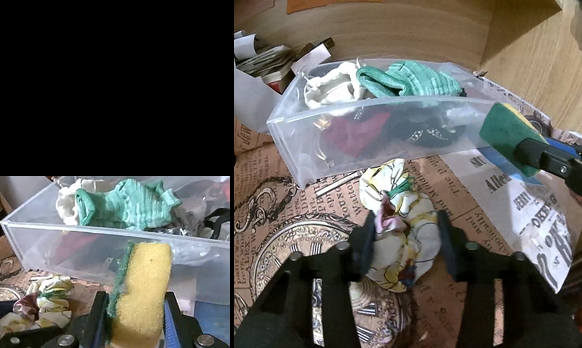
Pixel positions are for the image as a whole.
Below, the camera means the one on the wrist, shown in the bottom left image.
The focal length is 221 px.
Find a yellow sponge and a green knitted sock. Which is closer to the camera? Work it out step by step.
Yellow sponge: pixel (143, 294), depth ≈ 11.0 cm
Green knitted sock: pixel (128, 205), depth ≈ 22.5 cm
Comparison: 11.0 < 22.5
Closer: yellow sponge
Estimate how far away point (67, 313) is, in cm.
18.9
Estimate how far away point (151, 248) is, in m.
0.139
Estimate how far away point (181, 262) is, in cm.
17.1
